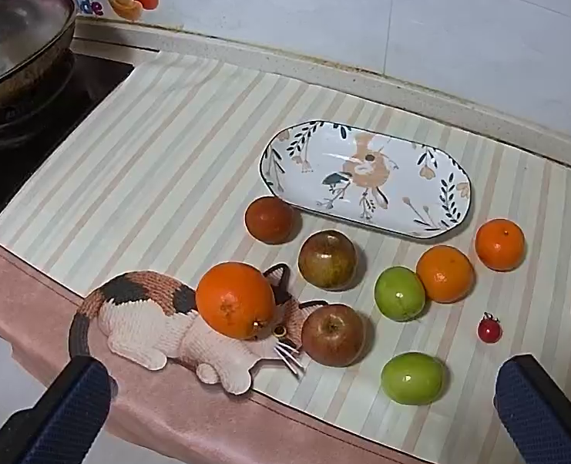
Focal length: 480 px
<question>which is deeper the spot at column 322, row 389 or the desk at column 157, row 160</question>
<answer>The desk at column 157, row 160.</answer>
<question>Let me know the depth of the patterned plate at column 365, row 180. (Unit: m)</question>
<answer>0.621 m.</answer>
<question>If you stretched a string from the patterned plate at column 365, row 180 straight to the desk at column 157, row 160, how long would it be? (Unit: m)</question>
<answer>0.300 m.</answer>
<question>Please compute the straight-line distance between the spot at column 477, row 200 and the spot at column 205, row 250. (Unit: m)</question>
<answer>0.366 m.</answer>
